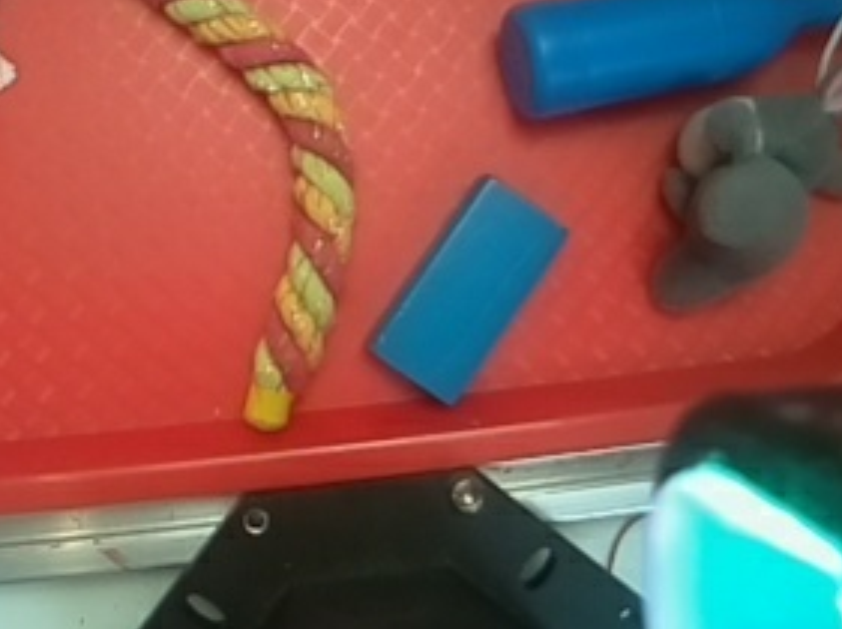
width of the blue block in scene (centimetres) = 3.2
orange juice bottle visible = No
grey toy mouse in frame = Yes
